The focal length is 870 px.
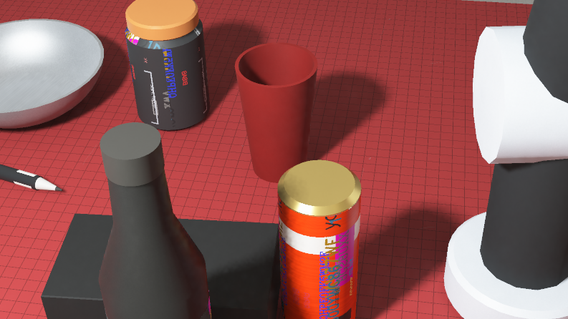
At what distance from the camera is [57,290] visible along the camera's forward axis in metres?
0.584

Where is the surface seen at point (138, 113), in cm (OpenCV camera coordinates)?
(-13.7, -4.4, 81.9)

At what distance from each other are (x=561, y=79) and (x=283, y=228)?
19.2 cm

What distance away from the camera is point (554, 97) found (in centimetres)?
50.0

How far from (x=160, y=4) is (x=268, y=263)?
0.288 meters

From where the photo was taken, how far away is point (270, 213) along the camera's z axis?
724 millimetres

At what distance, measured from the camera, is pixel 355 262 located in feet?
1.897

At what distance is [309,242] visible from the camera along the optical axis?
0.546 meters

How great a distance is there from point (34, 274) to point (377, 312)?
0.875 ft

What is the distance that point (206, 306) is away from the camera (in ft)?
1.625

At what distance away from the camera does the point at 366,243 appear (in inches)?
27.35

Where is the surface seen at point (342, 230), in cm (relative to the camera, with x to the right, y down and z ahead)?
(3.6, 4.5, 54.4)

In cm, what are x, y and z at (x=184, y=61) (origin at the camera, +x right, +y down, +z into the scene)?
(-8.8, -8.6, 76.6)

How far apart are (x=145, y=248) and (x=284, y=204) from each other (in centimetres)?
11.6

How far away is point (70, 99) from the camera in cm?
79.0

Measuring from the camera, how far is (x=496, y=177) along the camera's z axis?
0.583 metres
